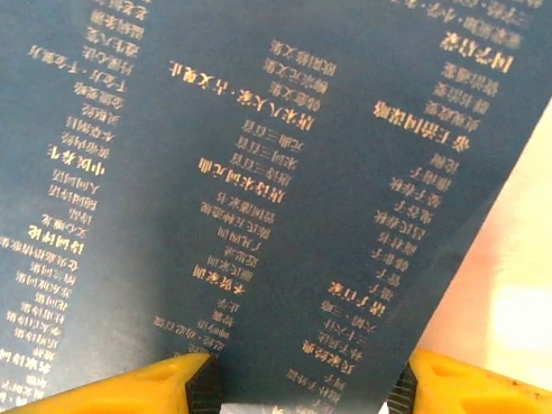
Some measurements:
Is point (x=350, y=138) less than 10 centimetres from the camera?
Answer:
Yes.
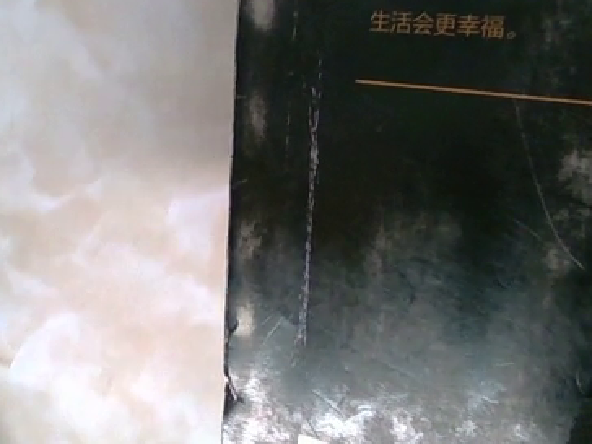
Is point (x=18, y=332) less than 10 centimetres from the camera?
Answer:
No.
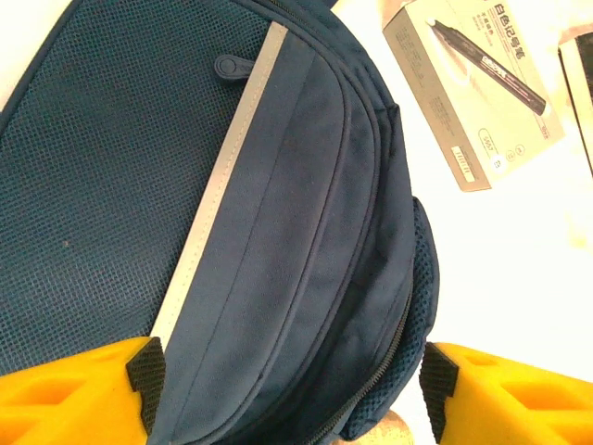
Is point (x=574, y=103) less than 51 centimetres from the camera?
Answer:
Yes.
